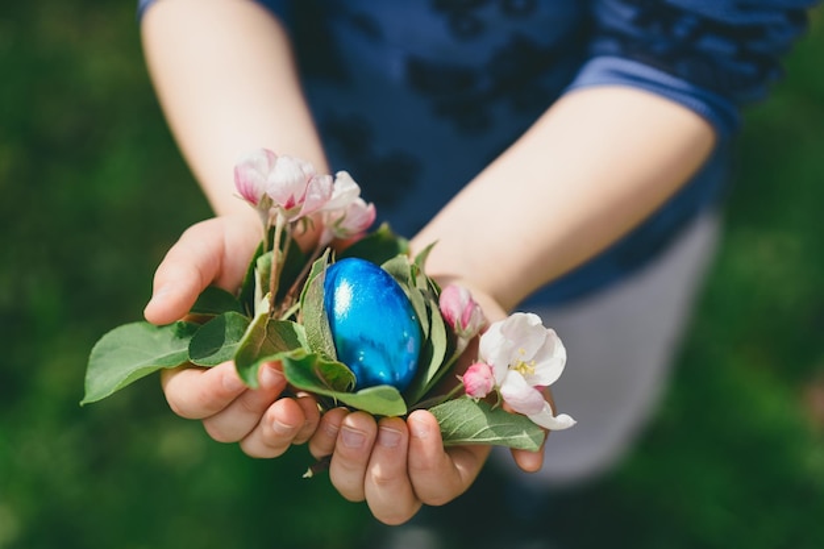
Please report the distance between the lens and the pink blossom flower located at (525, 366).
around 44.3 centimeters
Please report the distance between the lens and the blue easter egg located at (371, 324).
around 43.6 centimeters
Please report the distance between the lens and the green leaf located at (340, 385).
around 42.3 centimeters
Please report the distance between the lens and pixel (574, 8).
around 55.8 centimeters
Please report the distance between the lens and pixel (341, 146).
around 62.4 centimeters
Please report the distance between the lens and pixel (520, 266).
around 51.5 centimeters
